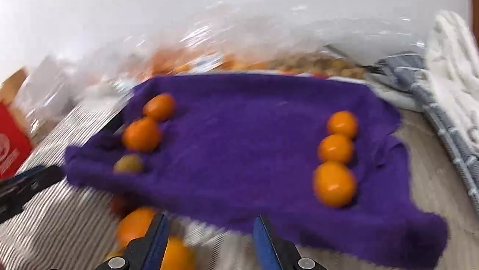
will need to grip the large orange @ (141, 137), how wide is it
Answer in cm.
It's about 4.4 centimeters across.
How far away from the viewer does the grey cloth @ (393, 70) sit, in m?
Roughly 0.233 meters.
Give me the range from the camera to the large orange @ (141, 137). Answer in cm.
The camera is 24.2 centimeters from the large orange @ (141, 137).
